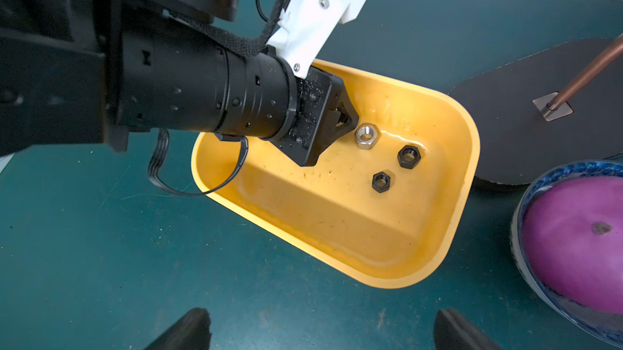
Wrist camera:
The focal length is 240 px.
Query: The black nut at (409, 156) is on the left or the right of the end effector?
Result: right
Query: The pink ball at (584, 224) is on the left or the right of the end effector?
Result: right
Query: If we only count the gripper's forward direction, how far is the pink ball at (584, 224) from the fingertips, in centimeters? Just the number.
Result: 6.3
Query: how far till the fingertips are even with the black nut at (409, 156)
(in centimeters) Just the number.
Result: 18.2
